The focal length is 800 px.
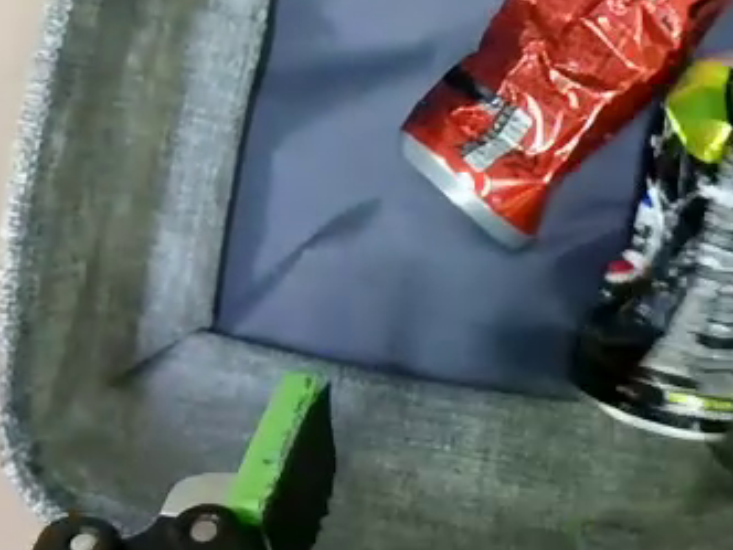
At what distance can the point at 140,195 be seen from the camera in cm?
24.1

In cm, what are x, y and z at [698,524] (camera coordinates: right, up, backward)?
(10.3, -8.2, -23.4)

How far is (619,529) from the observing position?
23.4 centimetres

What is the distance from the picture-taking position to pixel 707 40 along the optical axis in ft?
0.770

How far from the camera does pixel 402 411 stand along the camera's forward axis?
0.829ft

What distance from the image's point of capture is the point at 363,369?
263 mm

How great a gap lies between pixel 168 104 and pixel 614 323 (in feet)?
0.494

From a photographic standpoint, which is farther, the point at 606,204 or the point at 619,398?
the point at 606,204

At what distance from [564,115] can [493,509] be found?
117 mm

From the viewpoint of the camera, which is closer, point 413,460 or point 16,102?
point 413,460

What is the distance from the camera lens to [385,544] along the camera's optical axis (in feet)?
0.681

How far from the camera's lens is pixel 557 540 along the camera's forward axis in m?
0.226

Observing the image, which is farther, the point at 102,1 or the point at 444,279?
the point at 444,279

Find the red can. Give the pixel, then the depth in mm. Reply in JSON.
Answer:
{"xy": [590, 1], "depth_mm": 203}

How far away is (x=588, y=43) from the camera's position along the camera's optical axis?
0.204m

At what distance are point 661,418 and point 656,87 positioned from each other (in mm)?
94

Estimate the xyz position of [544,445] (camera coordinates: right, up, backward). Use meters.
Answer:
(0.055, -0.055, -0.247)

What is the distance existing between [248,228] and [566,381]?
11.6cm
